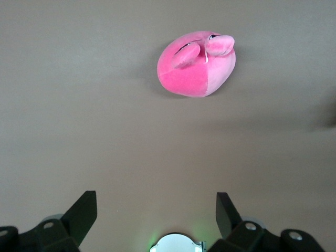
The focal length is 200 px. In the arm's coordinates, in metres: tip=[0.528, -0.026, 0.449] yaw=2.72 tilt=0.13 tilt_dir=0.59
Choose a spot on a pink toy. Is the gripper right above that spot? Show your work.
Pink toy: pixel (197, 63)
Going straight down, the gripper lands at: (176, 120)
Offset right in the image ~ 0.050 m
Offset up in the image ~ 0.143 m
Image right, in the arm's axes = (cos(yaw), sin(yaw)) = (cos(2.72), sin(2.72)) = (-0.912, 0.409)
Image up, in the arm's axes = (-sin(yaw), cos(yaw)) = (-0.409, -0.912)
Move = offset right * image right + offset up * image up = 0.050 * (-0.912, 0.409) + 0.143 * (-0.409, -0.912) = (-0.104, -0.110) m
Target = tip + move = (0.528, -0.026) + (-0.104, -0.110) = (0.424, -0.136) m
Length of the move = sqrt((-0.104)**2 + (-0.110)**2) = 0.151 m
Lined up (within 0.02 m)? 0.151 >= 0.02, so no
